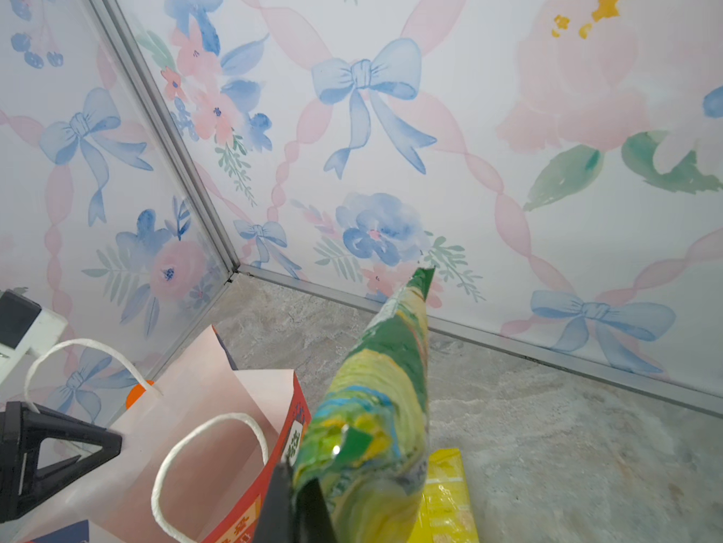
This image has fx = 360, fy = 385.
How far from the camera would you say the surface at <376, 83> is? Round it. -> 45 cm
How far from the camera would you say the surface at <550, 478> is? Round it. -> 47 cm
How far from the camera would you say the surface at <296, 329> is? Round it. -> 67 cm
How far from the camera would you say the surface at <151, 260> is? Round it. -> 67 cm
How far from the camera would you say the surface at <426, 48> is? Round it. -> 41 cm
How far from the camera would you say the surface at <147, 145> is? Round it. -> 62 cm
